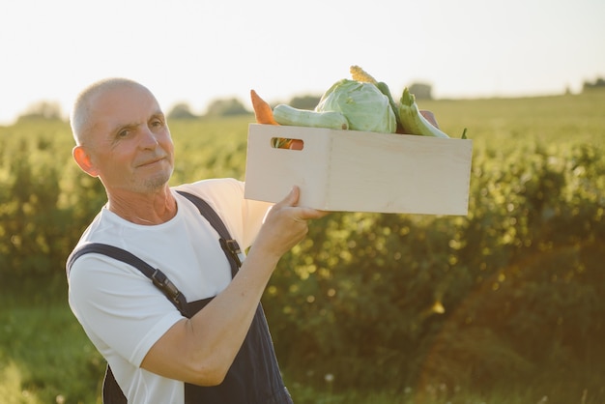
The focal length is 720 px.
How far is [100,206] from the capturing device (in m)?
9.04

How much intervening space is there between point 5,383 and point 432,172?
4951 millimetres

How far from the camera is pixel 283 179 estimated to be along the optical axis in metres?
2.76

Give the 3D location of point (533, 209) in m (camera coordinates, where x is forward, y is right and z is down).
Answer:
(6.32, 2.02, 0.06)

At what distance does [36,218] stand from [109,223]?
7433mm

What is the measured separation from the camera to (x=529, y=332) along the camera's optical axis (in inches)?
236

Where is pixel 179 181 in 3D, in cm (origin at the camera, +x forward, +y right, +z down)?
(802, -137, -23)

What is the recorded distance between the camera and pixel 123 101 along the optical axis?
2738mm

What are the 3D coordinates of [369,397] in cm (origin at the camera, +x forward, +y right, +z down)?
(564, 52, 153)

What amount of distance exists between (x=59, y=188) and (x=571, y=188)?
6724mm

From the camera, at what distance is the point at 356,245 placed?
19.7ft

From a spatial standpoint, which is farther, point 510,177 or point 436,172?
point 510,177

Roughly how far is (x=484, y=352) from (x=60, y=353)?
3907 millimetres

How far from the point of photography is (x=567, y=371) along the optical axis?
19.9ft

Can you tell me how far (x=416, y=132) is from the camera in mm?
2775

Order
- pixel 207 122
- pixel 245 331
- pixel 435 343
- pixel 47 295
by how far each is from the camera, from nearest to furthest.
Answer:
pixel 245 331, pixel 435 343, pixel 47 295, pixel 207 122

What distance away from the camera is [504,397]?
5.52m

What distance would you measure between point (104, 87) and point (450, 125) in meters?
36.9

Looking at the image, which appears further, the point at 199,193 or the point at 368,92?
the point at 199,193

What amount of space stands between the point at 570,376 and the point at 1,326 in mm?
5914

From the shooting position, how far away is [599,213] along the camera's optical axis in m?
6.22

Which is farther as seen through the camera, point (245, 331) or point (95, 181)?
point (95, 181)

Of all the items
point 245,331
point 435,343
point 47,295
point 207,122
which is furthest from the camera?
point 207,122
